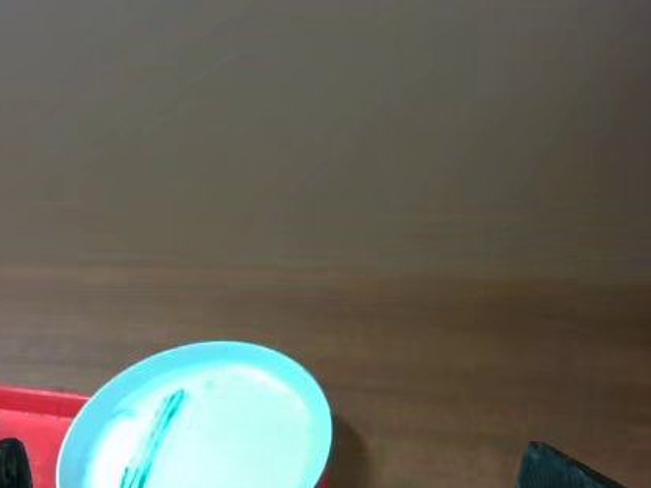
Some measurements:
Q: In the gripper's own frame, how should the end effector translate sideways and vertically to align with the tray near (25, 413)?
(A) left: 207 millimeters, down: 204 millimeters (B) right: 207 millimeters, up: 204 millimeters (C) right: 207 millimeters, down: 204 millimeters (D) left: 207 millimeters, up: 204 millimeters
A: A
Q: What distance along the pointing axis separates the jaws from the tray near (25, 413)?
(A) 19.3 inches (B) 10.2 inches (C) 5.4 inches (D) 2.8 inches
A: B
